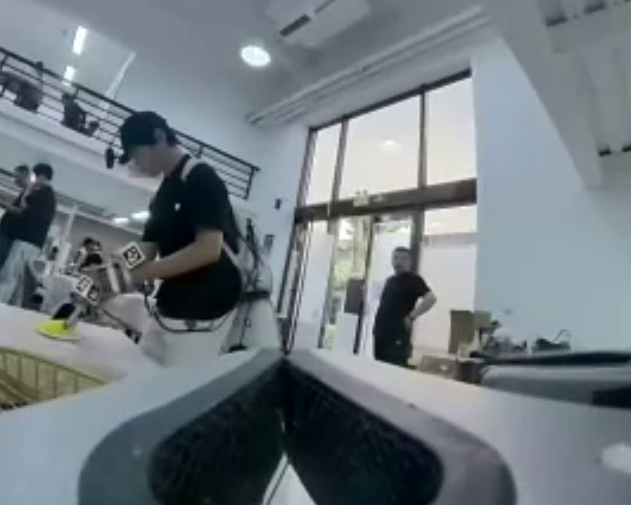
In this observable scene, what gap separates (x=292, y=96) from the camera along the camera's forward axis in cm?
594.8

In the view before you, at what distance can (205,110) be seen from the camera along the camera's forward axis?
6503mm

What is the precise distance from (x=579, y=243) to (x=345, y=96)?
4.234m

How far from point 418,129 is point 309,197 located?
2.295 m

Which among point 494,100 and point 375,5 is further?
point 375,5

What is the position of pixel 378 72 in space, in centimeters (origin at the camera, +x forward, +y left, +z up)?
(508.3, -103.3, 275.4)

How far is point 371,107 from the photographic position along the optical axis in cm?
576.9

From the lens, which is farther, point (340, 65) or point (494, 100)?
point (340, 65)

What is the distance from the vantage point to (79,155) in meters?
4.757

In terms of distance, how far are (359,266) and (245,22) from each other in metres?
4.421

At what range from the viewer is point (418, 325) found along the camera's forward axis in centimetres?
444.3

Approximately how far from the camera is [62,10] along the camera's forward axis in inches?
184.09

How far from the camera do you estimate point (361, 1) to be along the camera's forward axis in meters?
4.171

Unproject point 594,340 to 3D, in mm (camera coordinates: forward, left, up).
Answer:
(2827, -2428, -854)

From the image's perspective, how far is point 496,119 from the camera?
3771 millimetres

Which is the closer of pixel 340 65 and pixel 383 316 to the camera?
pixel 383 316

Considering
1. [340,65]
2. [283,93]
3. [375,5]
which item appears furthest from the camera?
[283,93]

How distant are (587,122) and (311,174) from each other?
477.7cm

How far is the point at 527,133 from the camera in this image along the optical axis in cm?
350.6

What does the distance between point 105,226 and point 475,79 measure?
6.185 metres

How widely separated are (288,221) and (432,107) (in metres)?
3.077

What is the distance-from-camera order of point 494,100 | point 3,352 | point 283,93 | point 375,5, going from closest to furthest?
point 3,352, point 494,100, point 375,5, point 283,93

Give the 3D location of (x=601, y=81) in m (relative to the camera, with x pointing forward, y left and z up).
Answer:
(1.859, -1.898, 1.001)
